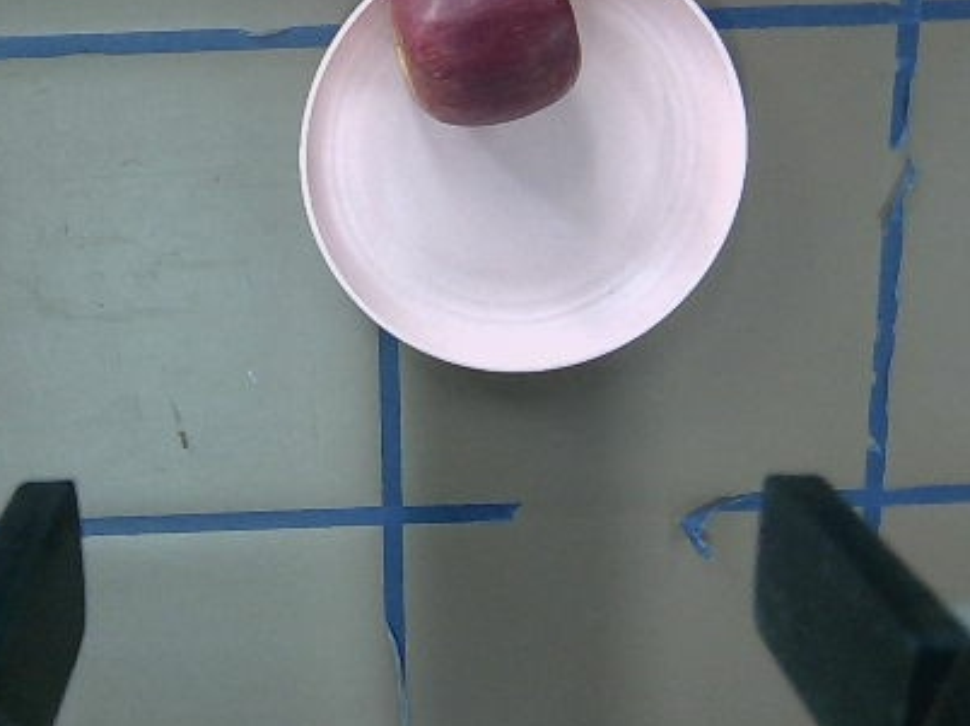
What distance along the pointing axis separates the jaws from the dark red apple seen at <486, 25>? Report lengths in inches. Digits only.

11.6

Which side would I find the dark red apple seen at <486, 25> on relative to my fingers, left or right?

right

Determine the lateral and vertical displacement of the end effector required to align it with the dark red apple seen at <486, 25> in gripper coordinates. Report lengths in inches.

right by 1.6, then up by 2.3

